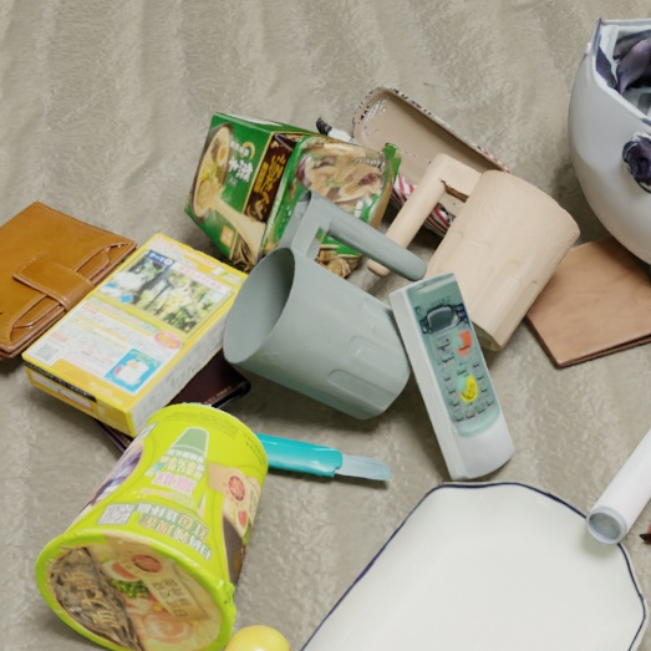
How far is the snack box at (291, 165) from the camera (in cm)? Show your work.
Edges: (193, 180), (384, 217)
Real size ~ 14.1 cm
Size in the image = sqrt((384 - 193)**2 + (217 - 180)**2) = 195 px
Focal length ~ 1140 px
Depth = focal length * real size / size in the image = 1140 * 14.1 / 195 = 82.4 cm
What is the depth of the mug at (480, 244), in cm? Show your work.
Edges: (408, 197), (543, 289)
Real size ~ 11.9 cm
Size in the image = sqrt((543 - 408)**2 + (289 - 197)**2) = 163 px
Depth = focal length * real size / size in the image = 1140 * 11.9 / 163 = 83.2 cm
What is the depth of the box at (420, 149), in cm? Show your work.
Edges: (339, 133), (457, 214)
Real size ~ 11.5 cm
Size in the image = sqrt((457 - 339)**2 + (214 - 133)**2) = 143 px
Depth = focal length * real size / size in the image = 1140 * 11.5 / 143 = 91.7 cm
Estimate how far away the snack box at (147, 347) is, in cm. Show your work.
Edges: (70, 406), (217, 259)
Real size ~ 13.8 cm
Size in the image = sqrt((217 - 70)**2 + (406 - 259)**2) = 208 px
Depth = focal length * real size / size in the image = 1140 * 13.8 / 208 = 75.6 cm
